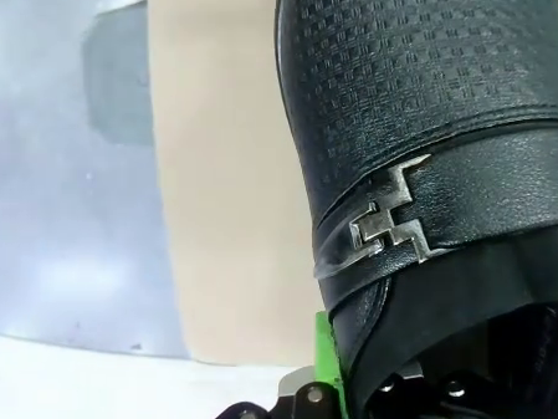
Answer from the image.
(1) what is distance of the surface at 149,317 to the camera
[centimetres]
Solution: 144.1 centimetres
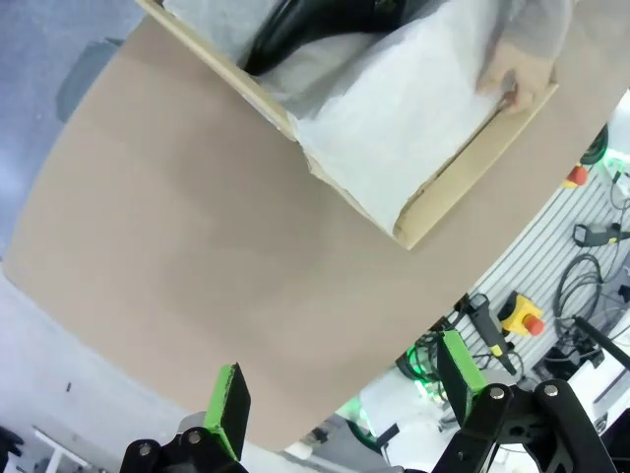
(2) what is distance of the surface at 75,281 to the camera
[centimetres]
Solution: 42.9 centimetres
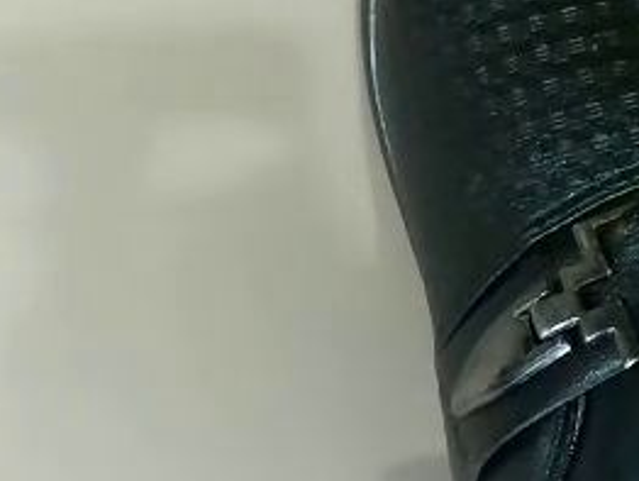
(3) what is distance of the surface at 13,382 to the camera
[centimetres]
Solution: 19.3 centimetres
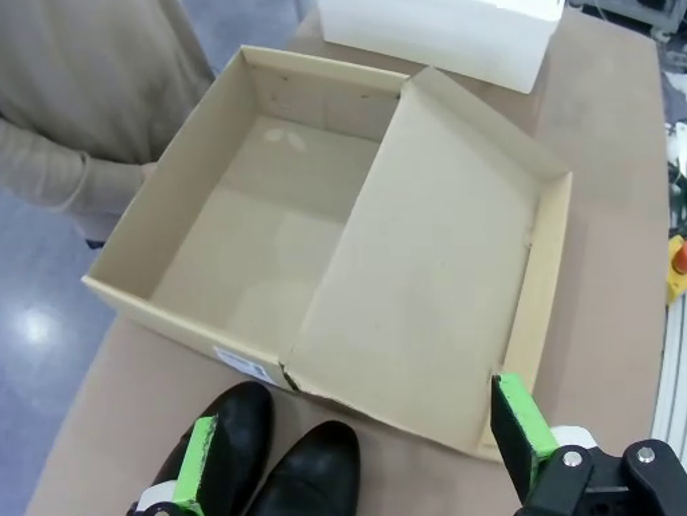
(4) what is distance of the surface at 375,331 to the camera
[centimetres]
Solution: 40.6 centimetres
